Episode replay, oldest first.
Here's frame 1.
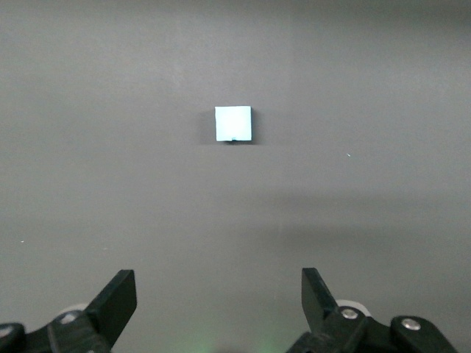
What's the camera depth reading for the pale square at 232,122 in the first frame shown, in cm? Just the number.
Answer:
53.2
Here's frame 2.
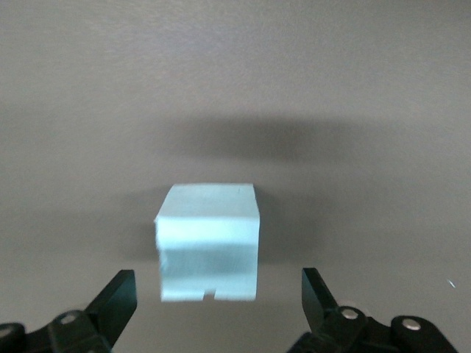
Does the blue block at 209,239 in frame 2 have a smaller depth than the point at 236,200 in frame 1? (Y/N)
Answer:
Y
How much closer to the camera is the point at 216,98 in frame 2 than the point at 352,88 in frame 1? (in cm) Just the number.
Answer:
33.5
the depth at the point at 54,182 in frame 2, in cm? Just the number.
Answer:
20.8
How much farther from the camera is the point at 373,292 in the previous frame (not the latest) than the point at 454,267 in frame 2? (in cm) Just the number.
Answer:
36.4
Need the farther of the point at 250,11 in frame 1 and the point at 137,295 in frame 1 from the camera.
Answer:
point at 137,295 in frame 1
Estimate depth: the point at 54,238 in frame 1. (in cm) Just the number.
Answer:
61.6
